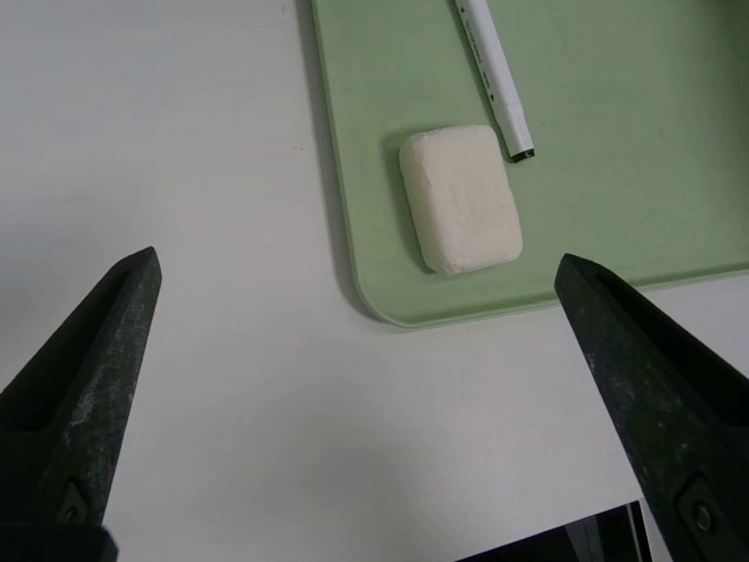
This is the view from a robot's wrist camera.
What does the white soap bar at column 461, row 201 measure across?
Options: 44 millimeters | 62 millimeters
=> 62 millimeters
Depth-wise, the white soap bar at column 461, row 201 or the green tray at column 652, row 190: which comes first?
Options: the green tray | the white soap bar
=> the white soap bar
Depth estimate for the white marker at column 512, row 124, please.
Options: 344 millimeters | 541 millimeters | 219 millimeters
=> 344 millimeters
